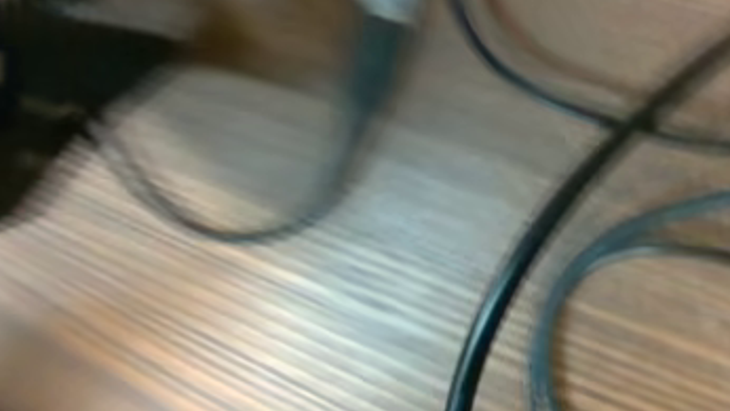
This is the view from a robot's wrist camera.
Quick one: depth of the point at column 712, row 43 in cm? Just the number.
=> 16
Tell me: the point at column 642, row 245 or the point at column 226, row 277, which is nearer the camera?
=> point at column 642, row 245
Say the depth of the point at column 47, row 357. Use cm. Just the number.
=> 41
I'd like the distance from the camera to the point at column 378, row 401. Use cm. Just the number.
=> 27
